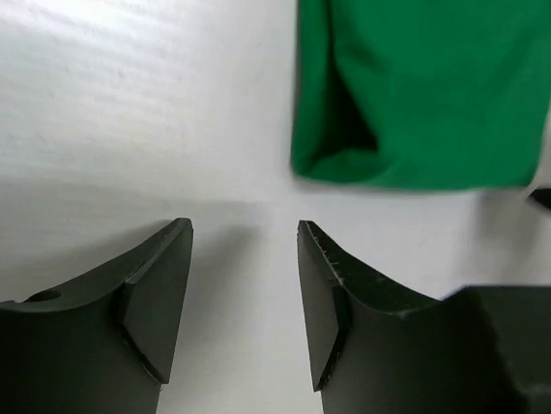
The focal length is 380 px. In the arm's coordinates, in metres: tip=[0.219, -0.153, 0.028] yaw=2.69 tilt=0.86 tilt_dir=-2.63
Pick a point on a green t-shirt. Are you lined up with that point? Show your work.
Green t-shirt: at (428, 66)
Spot straight below the gripper: (222, 217)
Offset right in the picture ~ 0.117 m
Offset up in the picture ~ 0.068 m
Picture right, in the arm's axes = (cos(yaw), sin(yaw)) = (cos(2.69), sin(2.69)) = (-0.900, 0.436)
Picture up, in the arm's axes = (-sin(yaw), cos(yaw)) = (-0.436, -0.900)
Move = offset right * picture right + offset up * picture up = 0.117 * (-0.900, 0.436) + 0.068 * (-0.436, -0.900) = (-0.135, -0.010) m
Target = tip + move = (0.219, -0.153) + (-0.135, -0.010) = (0.084, -0.163) m
Length of the move = sqrt((-0.135)**2 + (-0.010)**2) = 0.135 m
Lined up (within 0.02 m)? 0.135 >= 0.02, so no
